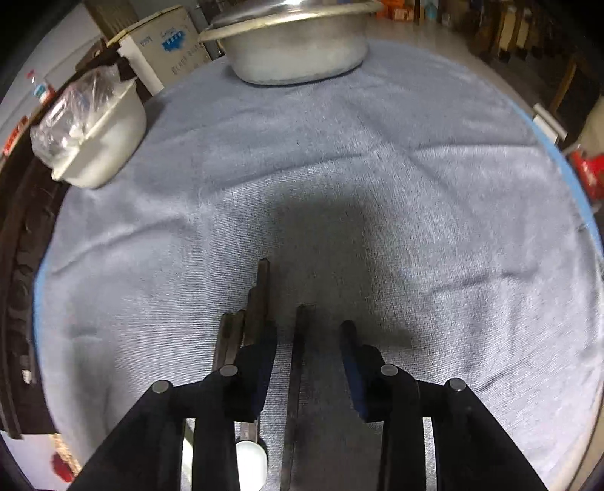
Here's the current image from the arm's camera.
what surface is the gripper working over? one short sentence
It's working over a table covered with a wrinkled grey-blue cloth.
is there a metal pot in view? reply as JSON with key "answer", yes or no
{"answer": "yes"}
For this image, determine the depth of the point at (x=324, y=225). Use inches.
5.7 in.
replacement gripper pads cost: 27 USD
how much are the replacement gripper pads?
27 USD
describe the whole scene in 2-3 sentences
A black two-finger gripper reaches over a table covered with a wrinkled grey-blue cloth, with dark sticks and a white round-ended item near its fingers. At the far side there's a lidded metal pot, a white bowl with clear plastic in it, and a white box with blue print. The background is a cluttered room.
Pick the nearer of the point seen at (x=250, y=458) and the point at (x=455, y=172).
The point seen at (x=250, y=458) is nearer the lens.
